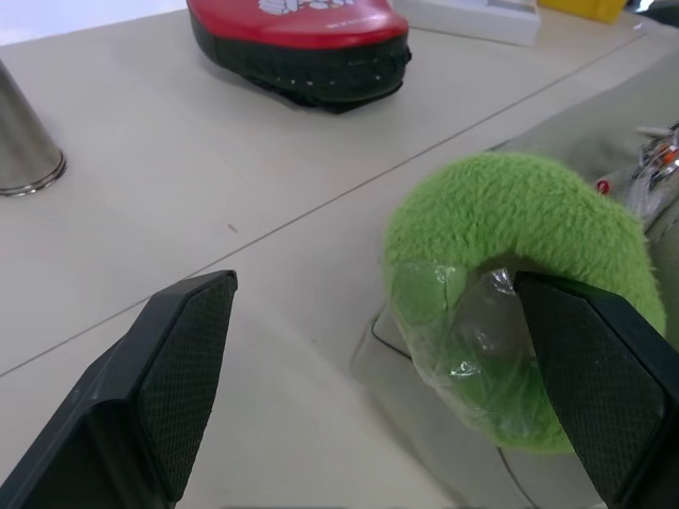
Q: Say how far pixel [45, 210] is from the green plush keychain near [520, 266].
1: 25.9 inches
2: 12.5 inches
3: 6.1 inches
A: 2
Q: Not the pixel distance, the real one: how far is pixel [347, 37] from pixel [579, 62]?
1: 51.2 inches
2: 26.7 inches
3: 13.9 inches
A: 3
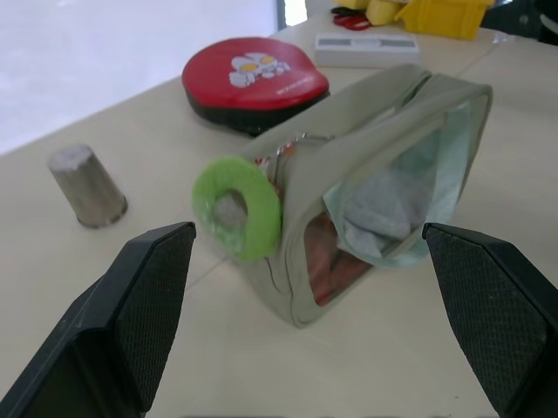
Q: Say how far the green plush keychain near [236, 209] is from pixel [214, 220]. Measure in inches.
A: 0.7 inches
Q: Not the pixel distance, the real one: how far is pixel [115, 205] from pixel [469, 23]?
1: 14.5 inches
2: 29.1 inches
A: 2
